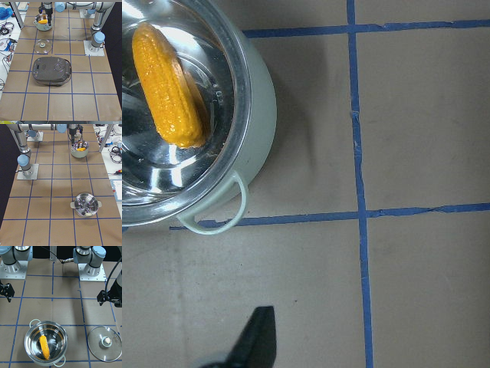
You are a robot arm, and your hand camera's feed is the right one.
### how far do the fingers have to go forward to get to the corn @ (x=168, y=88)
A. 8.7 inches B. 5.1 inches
A

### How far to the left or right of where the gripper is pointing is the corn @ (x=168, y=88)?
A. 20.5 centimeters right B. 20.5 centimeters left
B

